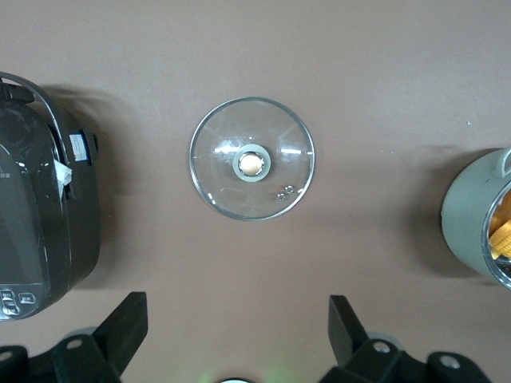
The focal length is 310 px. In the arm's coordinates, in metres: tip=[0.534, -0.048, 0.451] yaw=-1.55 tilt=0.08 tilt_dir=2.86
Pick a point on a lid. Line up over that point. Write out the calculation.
Lid: at (252, 148)
Where the gripper would land: (258, 188)
Offset right in the picture ≈ -0.008 m
Offset up in the picture ≈ 0.079 m
Picture right, in the arm's axes = (cos(yaw), sin(yaw)) = (cos(-1.55), sin(-1.55)) = (0.021, -1.000)
Picture up, in the arm's axes = (-sin(yaw), cos(yaw)) = (1.000, 0.021)
Move = offset right × picture right + offset up × picture up = -0.008 × (0.021, -1.000) + 0.079 × (1.000, 0.021) = (0.079, 0.010) m
Target = tip + move = (0.534, -0.048) + (0.079, 0.010) = (0.613, -0.038) m
Length of the move = √(0.079² + 0.010²) = 0.080 m
Lined up already (within 0.02 m)? 0.080 ≥ 0.02, so no
